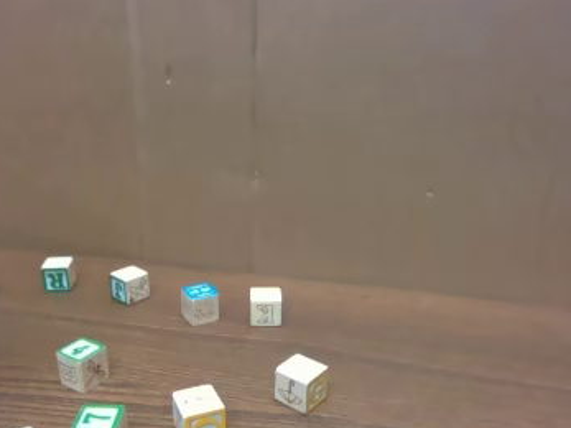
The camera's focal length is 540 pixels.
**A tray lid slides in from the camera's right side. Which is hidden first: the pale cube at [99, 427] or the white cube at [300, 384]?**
the white cube

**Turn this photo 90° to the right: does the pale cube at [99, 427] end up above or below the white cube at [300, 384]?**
above

